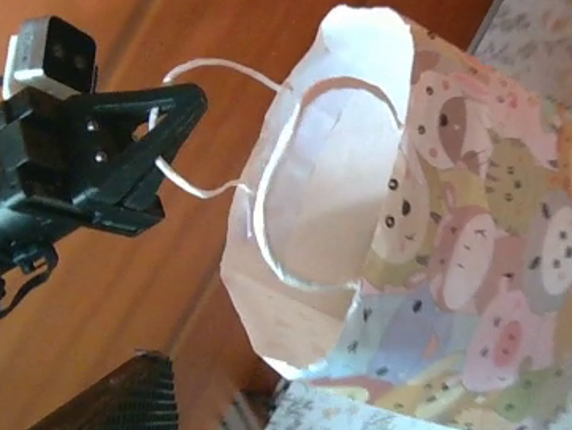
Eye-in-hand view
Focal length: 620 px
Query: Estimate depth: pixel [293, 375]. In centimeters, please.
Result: 29.3 cm.
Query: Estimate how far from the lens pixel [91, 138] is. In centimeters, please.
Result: 35.6 cm.
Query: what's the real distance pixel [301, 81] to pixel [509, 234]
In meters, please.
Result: 0.176 m.
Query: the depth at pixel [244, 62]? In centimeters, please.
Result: 66.5 cm.
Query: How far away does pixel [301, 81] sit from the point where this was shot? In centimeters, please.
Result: 41.7 cm.
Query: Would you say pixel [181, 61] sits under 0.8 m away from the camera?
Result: Yes.
